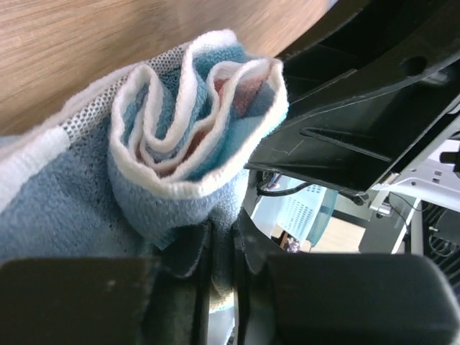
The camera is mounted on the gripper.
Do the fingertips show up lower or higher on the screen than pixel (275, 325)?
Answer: higher
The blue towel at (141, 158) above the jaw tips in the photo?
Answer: yes
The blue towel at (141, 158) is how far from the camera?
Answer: 91mm
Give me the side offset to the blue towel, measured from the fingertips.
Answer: 26mm to the left
